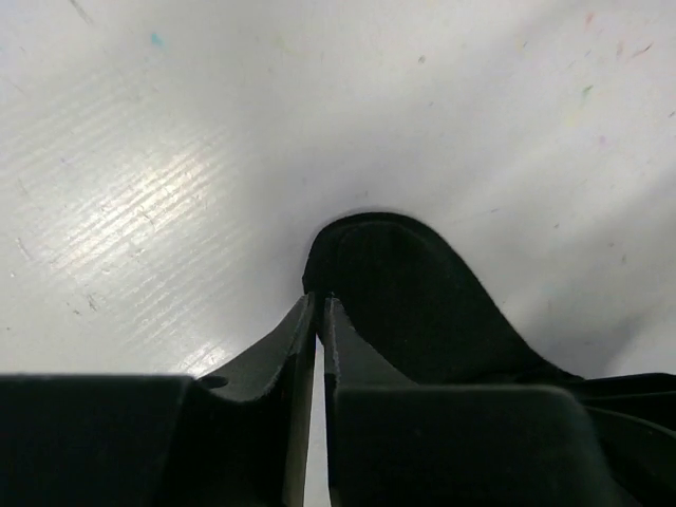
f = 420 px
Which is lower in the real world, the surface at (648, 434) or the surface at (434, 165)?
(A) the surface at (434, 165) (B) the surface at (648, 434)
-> A
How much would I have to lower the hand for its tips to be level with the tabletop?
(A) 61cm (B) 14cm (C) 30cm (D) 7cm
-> D
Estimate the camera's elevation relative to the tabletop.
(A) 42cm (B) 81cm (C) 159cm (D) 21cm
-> D
